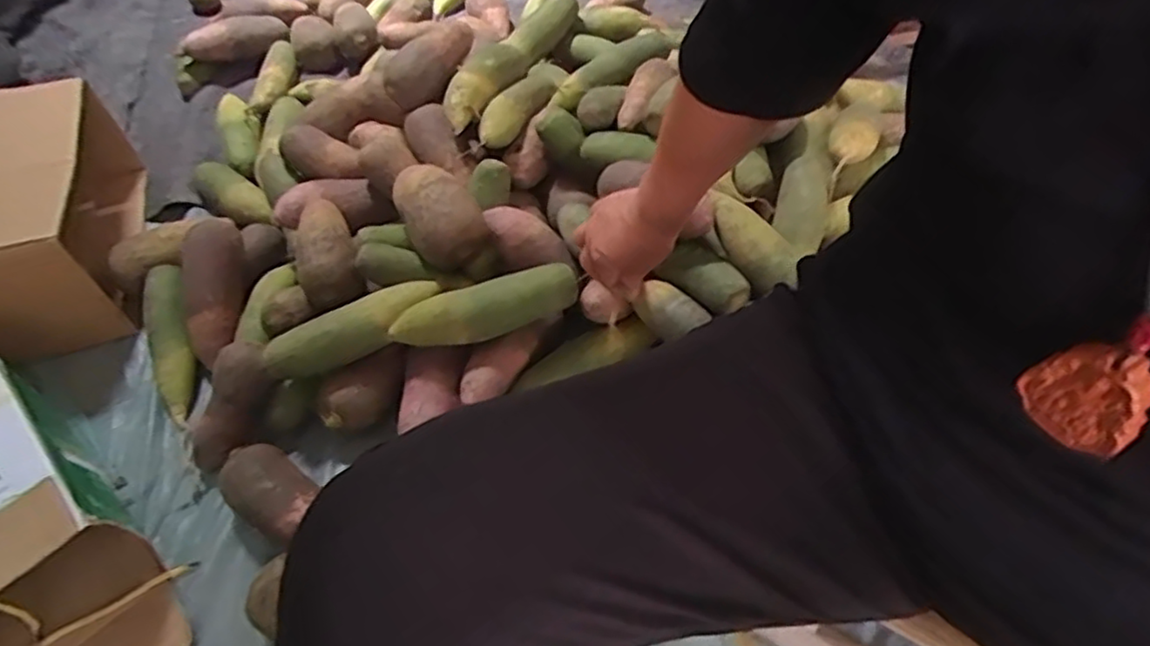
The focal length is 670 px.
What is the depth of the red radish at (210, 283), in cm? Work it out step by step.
Endpoints: (204, 219), (212, 367)
Actual span ≈ 18.1 cm
Span in pixels = √((212 - 204)² + (367 - 219)²) = 148 px
Distance = focal length · actual span / span in pixels = 670 · 18.1 / 148 = 81.9 cm
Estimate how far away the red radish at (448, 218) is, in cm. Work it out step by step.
Endpoints: (414, 164), (466, 267)
Actual span ≈ 13.4 cm
Span in pixels = √((466 - 414)² + (267 - 164)²) = 115 px
Distance = focal length · actual span / span in pixels = 670 · 13.4 / 115 = 78.1 cm
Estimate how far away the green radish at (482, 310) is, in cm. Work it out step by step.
Endpoints: (388, 336), (577, 283)
Actual span ≈ 20.9 cm
Span in pixels = √((577 - 388)² + (336 - 283)²) = 196 px
Distance = focal length · actual span / span in pixels = 670 · 20.9 / 196 = 71.4 cm
